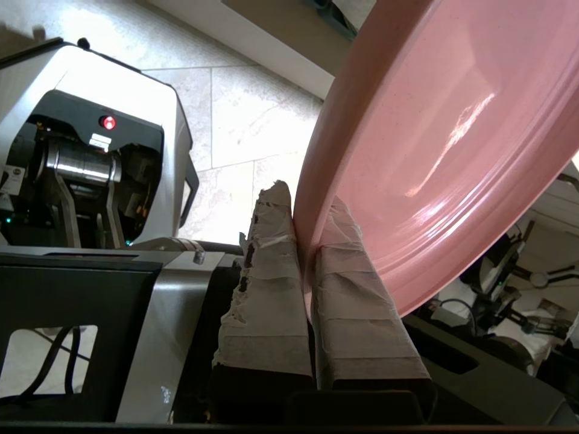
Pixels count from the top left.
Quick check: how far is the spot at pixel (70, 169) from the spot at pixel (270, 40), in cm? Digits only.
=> 51.6
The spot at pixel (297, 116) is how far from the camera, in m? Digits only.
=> 1.457
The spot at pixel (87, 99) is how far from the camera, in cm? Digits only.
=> 78.3
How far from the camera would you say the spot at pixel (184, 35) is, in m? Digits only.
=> 1.079
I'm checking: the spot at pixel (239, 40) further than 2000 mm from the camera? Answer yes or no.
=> No
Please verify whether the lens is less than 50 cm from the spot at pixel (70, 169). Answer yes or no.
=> No
